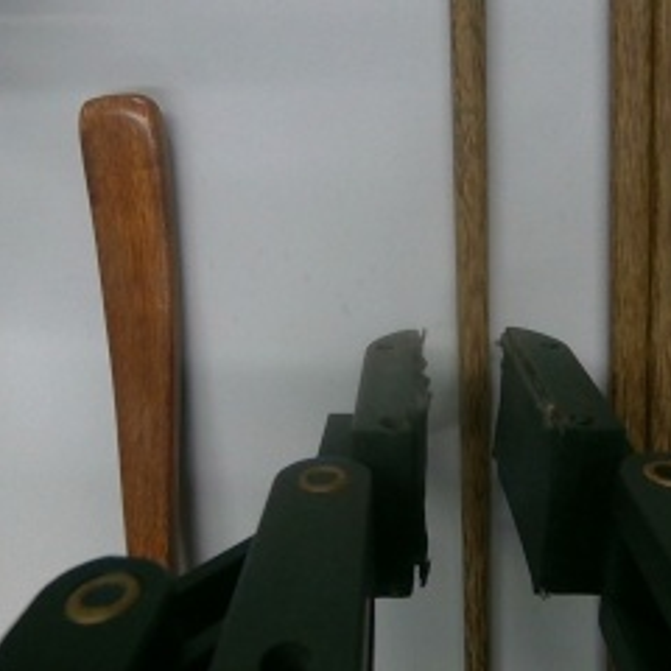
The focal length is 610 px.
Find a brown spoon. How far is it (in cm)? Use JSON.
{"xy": [121, 132], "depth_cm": 11.3}
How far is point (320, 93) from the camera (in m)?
0.116
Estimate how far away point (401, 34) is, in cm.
11.4
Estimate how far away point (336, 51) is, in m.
0.115
